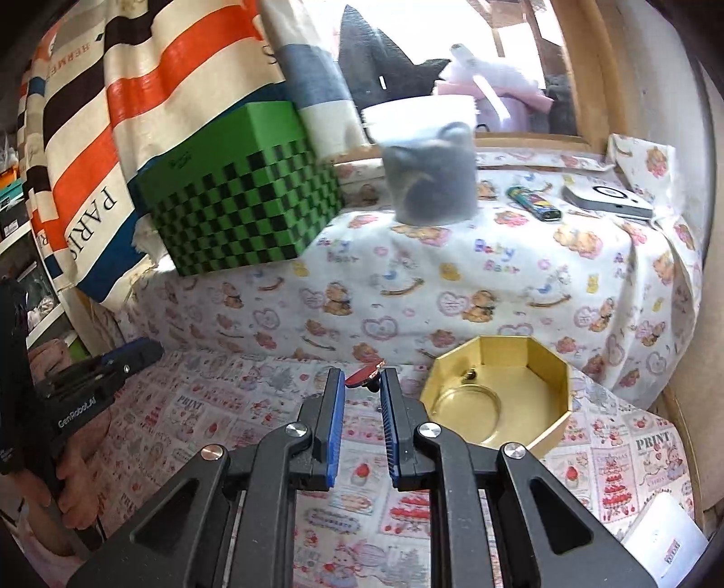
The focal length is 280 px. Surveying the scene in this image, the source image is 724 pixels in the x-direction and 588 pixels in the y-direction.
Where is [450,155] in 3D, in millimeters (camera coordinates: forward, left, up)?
(181, -66, 113)

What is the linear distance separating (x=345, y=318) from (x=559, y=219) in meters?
0.220

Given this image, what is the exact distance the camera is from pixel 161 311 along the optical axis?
0.373m

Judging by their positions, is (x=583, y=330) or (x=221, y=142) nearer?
(x=221, y=142)

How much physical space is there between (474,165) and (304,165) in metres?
0.150

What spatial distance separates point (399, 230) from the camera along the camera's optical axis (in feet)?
0.713

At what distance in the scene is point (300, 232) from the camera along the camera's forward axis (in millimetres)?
224

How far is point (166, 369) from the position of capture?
1.232 ft

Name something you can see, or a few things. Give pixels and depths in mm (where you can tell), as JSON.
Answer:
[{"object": "white packet", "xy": [660, 538]}, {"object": "gold box", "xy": [549, 362], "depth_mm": 200}, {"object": "grey tub", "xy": [430, 180], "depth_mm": 196}]

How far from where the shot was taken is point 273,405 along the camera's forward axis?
279 millimetres

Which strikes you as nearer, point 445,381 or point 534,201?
point 534,201

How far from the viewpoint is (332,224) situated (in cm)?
27.3

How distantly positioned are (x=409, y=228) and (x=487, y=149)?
0.155m

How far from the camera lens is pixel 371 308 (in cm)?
26.1

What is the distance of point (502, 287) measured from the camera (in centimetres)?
20.8

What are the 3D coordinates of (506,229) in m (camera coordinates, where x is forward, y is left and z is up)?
(0.189, -0.111, 0.058)

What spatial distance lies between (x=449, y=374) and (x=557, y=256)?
147 mm

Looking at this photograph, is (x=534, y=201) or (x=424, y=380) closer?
(x=534, y=201)
